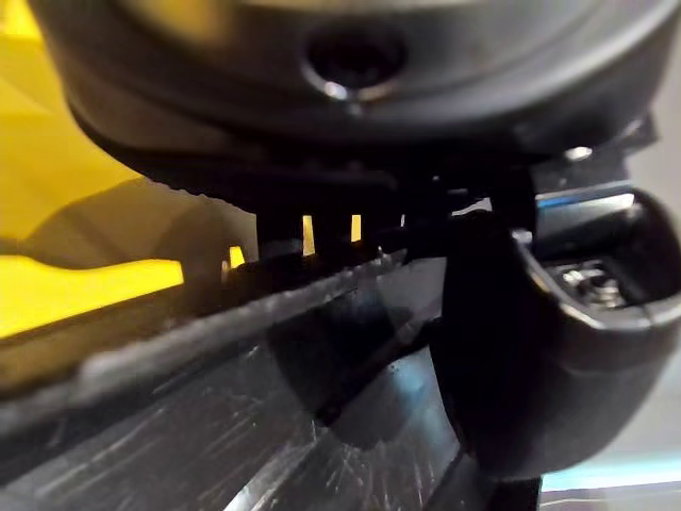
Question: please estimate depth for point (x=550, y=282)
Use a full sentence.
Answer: Looking through the camera, point (x=550, y=282) is about 0.040 m away.

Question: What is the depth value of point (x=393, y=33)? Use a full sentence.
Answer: The distance between the lens and point (x=393, y=33) is 0.037 m.

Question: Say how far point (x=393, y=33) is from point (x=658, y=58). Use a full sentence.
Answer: Between point (x=393, y=33) and point (x=658, y=58), the distance is 0.033 m.

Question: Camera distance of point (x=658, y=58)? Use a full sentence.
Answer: Relative to the camera, point (x=658, y=58) sits at a depth of 0.038 m.

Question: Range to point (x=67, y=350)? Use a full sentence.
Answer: The camera is separated from point (x=67, y=350) by 0.047 m.

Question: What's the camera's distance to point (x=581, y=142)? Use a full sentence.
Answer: Point (x=581, y=142) sits 0.046 m from the camera.

